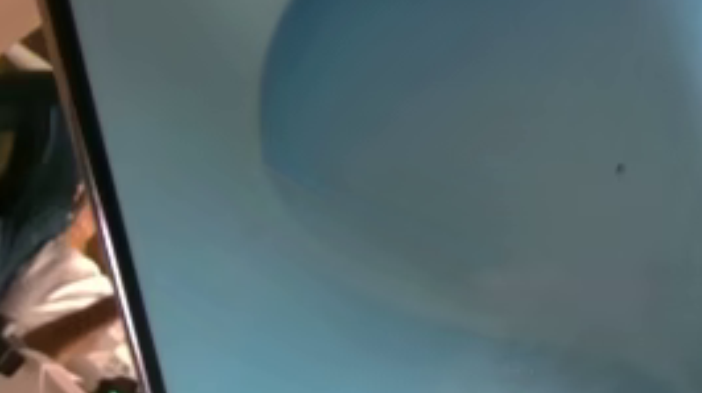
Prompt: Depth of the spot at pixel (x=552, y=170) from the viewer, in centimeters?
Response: 7.3

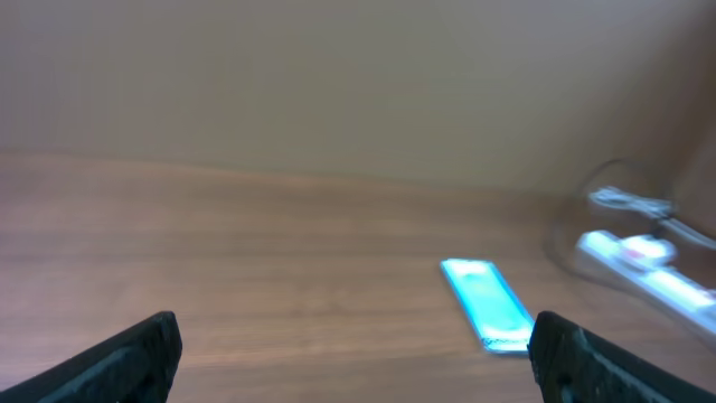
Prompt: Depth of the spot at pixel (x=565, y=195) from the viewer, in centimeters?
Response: 84.2

